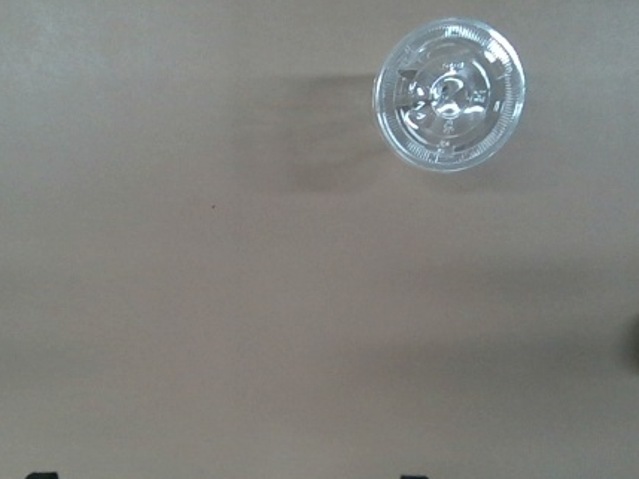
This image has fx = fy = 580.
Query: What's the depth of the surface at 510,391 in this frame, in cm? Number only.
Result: 59.4
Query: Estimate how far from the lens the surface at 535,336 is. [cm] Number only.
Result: 58.3
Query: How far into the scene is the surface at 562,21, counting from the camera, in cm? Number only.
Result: 52.8
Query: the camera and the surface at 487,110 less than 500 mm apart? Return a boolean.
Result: true
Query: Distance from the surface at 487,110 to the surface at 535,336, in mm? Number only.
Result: 279
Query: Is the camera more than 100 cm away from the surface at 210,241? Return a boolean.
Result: false
